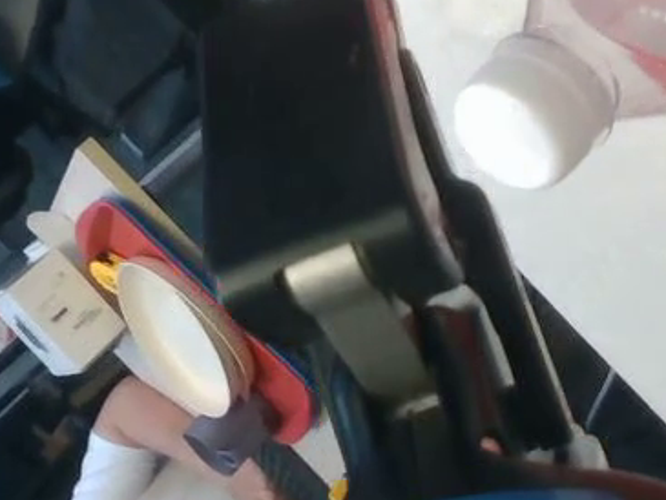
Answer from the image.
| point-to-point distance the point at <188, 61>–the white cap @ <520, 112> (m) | 1.32 |
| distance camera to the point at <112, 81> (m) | 1.72 |
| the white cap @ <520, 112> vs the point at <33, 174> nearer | white cap @ <520, 112> |
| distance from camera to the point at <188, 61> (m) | 1.53 |
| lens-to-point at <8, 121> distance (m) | 2.90 |
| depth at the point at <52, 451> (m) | 4.72 |
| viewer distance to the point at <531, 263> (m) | 0.71 |
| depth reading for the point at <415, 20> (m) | 0.63 |
